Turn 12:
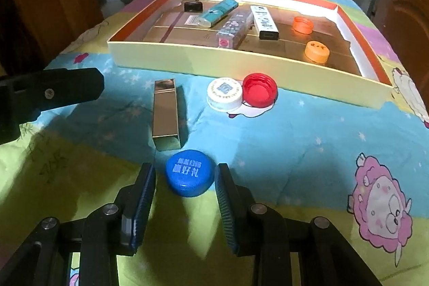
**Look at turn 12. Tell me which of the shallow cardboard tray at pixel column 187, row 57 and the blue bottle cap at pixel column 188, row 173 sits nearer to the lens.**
the blue bottle cap

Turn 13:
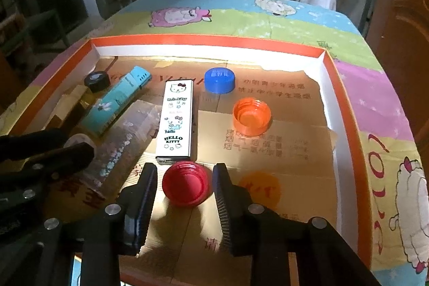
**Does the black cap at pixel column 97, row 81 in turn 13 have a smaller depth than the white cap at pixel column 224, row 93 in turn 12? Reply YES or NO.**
NO

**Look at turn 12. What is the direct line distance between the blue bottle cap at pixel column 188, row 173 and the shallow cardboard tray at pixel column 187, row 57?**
about 0.110 m

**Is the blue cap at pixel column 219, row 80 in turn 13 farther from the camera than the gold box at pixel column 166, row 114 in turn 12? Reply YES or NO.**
YES

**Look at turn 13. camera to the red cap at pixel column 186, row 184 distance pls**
about 0.134 m

